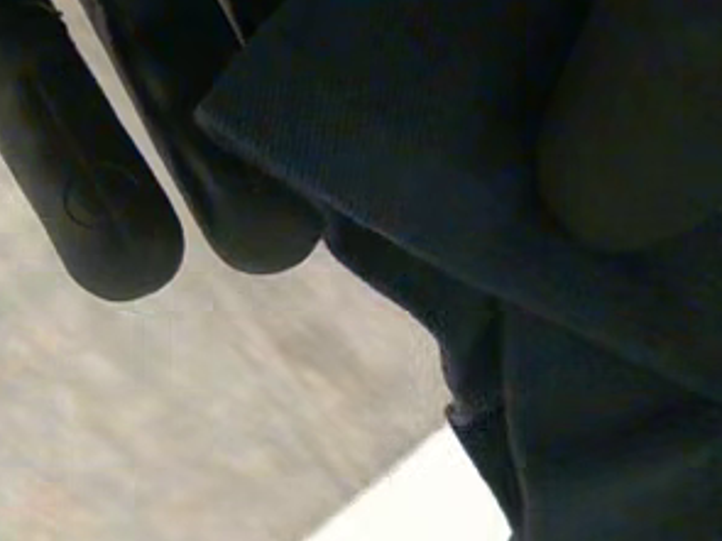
**Question:** what's the real distance the spot at pixel (255, 321) to the spot at pixel (167, 419)
(Unit: centimeters) A rough figure will do.
**Answer:** 9

**Question:** what's the real distance the spot at pixel (263, 373) to the spot at pixel (292, 422)
(Unit: centimeters) A rough figure will do.
**Answer:** 4

**Question:** what's the real distance the spot at pixel (422, 356) to the spot at pixel (363, 490)
(Unit: centimeters) A rough figure will do.
**Answer:** 10

**Question:** Give the depth of the spot at pixel (422, 356) relative to the camera. (Unit: centimeters) A rough figure will do.
**Answer:** 69

**Question:** What's the distance to the spot at pixel (255, 321) from the camera position? (Unit: centimeters) A rough figure will do.
**Answer:** 65

